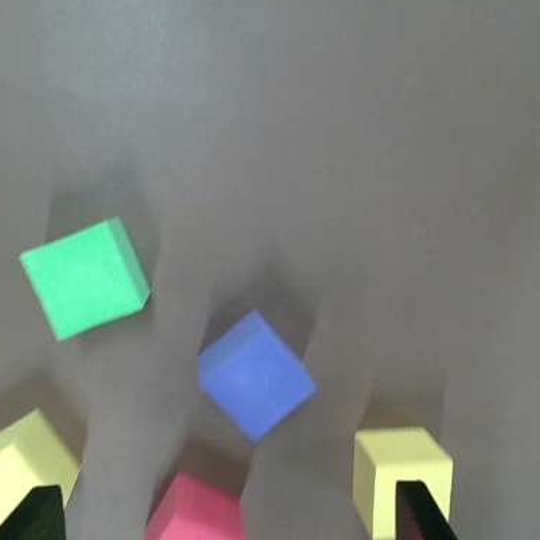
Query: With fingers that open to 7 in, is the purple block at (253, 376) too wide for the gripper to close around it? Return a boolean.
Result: false
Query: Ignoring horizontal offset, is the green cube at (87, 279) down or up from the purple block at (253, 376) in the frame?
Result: up
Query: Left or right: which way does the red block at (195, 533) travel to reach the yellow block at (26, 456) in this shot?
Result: left
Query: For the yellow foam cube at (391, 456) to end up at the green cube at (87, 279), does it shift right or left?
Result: left
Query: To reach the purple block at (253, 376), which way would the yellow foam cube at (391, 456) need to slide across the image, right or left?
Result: left
